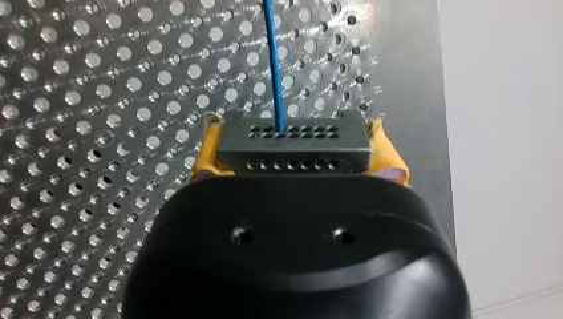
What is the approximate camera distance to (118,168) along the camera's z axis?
27.9cm

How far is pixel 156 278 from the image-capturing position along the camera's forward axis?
0.070 metres

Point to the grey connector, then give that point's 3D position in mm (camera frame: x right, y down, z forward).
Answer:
(295,145), at (4, -5, 111)

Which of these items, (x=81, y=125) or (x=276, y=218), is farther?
(x=81, y=125)

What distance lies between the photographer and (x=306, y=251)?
0.221ft

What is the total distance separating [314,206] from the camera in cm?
7.6

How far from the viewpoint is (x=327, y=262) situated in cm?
6.6

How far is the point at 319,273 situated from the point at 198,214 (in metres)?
0.026

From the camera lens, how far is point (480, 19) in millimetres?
966

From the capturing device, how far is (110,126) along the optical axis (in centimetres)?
27.0

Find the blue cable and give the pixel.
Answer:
[274, 65]

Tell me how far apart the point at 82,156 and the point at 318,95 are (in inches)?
6.60

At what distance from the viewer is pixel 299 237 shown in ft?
0.230

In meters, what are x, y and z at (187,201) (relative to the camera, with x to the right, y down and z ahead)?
(-0.019, 0.008, 0.080)

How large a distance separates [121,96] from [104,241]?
10.8 centimetres

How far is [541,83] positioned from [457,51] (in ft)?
0.866

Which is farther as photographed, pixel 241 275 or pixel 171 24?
pixel 171 24

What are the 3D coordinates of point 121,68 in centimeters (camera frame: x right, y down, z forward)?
(-10.4, -6.2, 26.0)

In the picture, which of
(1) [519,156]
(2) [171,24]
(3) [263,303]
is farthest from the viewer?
(1) [519,156]
